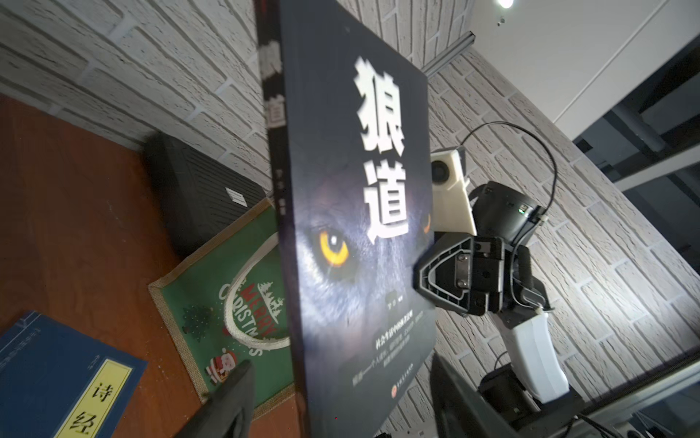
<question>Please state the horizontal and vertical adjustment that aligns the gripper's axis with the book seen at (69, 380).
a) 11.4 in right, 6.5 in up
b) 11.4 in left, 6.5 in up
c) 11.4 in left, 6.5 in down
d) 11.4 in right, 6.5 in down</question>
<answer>c</answer>
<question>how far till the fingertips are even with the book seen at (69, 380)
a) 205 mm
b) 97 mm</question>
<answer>b</answer>
